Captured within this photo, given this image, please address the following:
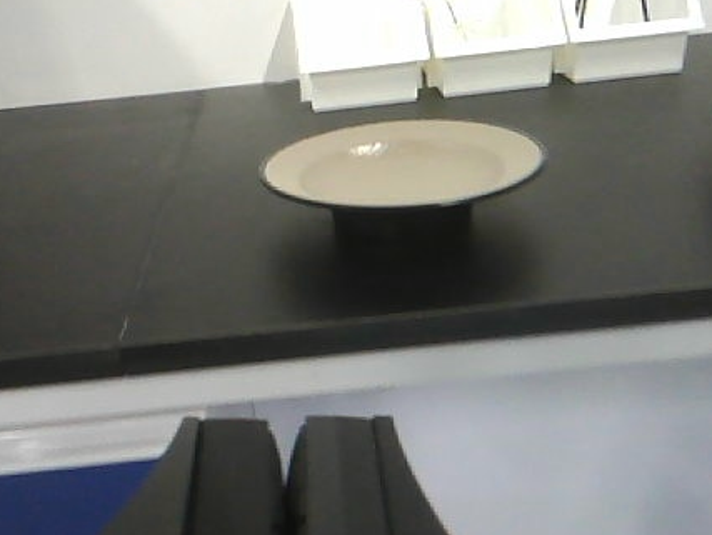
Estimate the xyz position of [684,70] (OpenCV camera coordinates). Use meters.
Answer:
(0.398, -0.240, 1.052)

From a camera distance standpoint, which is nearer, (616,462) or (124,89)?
(616,462)

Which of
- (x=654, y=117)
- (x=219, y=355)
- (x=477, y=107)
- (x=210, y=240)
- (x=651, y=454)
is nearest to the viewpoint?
(x=219, y=355)

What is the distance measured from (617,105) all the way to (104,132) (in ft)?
1.985

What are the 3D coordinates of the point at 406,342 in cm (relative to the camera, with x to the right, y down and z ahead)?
(3.2, 4.9, 54.5)

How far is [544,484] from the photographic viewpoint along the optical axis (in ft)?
3.569

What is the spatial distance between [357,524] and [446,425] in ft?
3.156

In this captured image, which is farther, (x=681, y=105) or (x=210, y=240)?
(x=681, y=105)

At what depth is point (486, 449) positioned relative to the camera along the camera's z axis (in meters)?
1.056

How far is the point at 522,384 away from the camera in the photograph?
3.373ft

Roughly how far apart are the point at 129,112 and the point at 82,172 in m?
0.253

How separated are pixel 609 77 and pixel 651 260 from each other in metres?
0.524

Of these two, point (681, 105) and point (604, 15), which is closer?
point (681, 105)

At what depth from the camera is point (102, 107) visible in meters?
1.146

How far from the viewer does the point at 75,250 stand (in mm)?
675

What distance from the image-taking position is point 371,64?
989 millimetres

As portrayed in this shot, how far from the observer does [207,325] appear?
0.543 metres

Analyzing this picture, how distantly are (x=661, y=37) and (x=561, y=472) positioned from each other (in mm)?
547

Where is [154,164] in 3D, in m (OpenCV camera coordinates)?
(-0.218, -0.112, 0.878)

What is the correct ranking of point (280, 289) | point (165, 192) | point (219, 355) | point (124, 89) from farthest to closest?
point (124, 89) → point (165, 192) → point (280, 289) → point (219, 355)

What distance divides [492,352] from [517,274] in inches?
2.34

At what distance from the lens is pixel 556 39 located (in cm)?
100.2

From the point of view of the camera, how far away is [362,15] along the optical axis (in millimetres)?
1181
